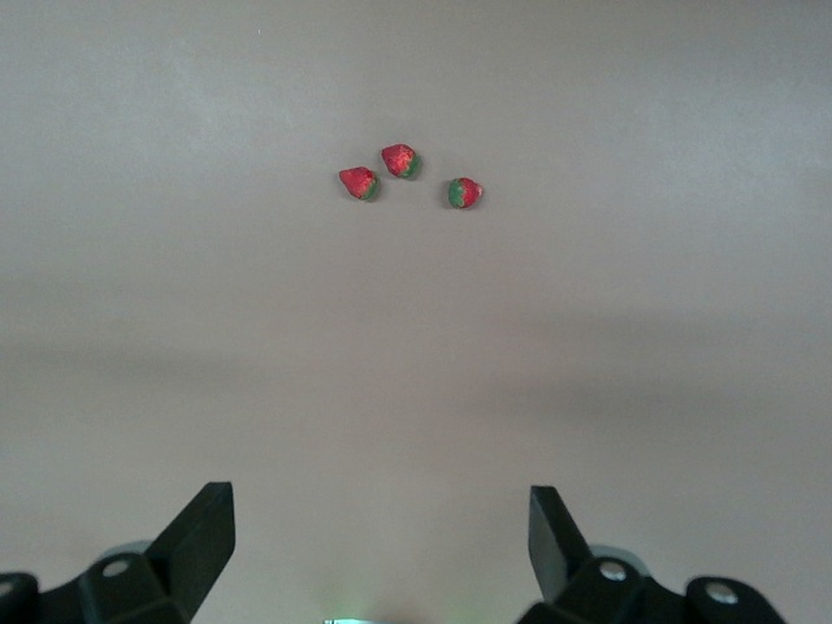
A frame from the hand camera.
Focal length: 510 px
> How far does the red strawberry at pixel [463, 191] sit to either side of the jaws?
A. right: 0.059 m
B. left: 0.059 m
A.
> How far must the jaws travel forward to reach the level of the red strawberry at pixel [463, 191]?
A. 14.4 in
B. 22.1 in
A.
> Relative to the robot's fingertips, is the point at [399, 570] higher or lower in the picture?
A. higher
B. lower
B.
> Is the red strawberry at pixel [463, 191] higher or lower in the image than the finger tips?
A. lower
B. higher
B.
